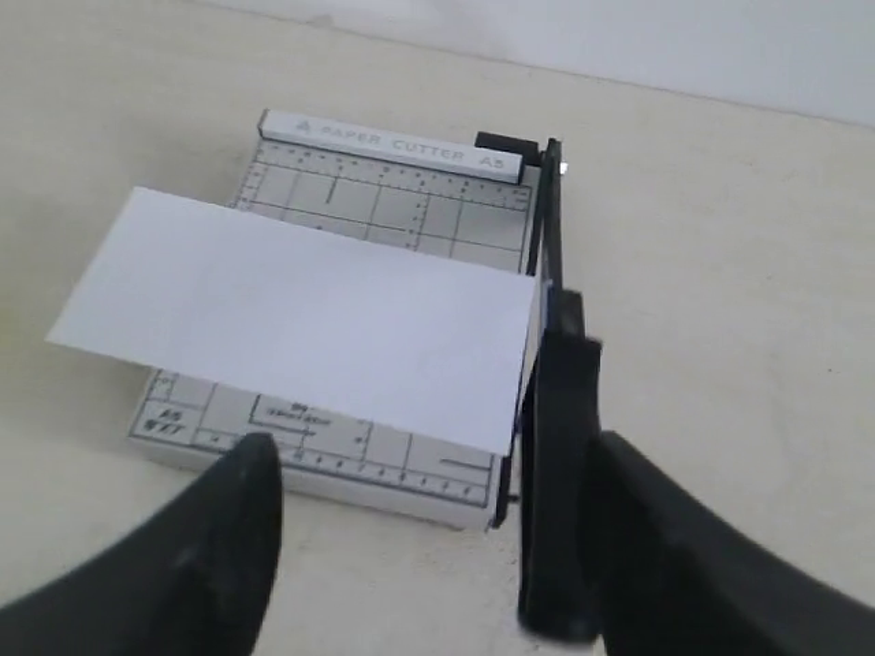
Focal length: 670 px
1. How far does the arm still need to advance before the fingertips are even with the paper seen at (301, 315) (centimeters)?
Approx. 23.3cm
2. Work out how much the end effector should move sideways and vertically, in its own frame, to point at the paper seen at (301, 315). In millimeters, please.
Left by 68mm and down by 62mm
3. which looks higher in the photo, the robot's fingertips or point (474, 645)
The robot's fingertips
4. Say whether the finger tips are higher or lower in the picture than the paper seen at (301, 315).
Lower
